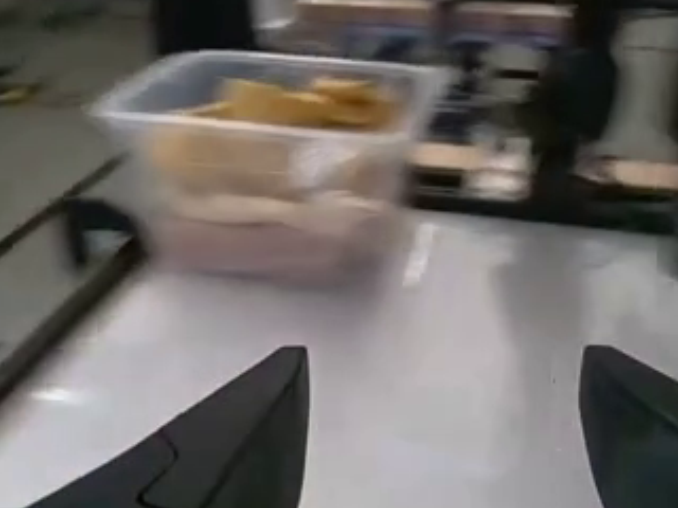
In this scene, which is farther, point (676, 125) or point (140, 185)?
point (140, 185)

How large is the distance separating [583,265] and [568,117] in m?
0.14

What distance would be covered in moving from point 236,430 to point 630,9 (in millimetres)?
586

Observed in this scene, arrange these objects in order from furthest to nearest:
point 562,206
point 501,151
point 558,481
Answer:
1. point 501,151
2. point 562,206
3. point 558,481

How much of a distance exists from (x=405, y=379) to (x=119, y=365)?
0.21 metres

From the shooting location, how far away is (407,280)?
608 mm

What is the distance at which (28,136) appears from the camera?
139.10 inches

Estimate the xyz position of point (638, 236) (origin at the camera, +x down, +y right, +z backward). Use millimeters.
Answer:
(-18, 299, -663)

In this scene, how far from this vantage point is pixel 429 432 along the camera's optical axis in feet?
1.48

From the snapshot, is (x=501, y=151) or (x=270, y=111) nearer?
(x=270, y=111)

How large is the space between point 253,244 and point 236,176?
0.06m

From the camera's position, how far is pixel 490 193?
0.71 m

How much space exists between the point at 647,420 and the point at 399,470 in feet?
1.19

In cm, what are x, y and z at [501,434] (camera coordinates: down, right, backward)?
(12.0, 10.8, -44.6)

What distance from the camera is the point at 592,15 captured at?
0.56 meters

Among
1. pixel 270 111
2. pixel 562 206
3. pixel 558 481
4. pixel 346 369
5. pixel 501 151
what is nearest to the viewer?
pixel 558 481

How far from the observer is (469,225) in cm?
69.4

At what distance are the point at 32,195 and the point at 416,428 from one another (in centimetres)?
286.1

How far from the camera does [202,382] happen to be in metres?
0.50

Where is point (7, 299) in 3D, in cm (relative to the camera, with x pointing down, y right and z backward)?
(14.9, -106.8, -230.0)

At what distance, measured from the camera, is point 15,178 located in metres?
3.12

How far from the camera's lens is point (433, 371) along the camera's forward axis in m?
0.50
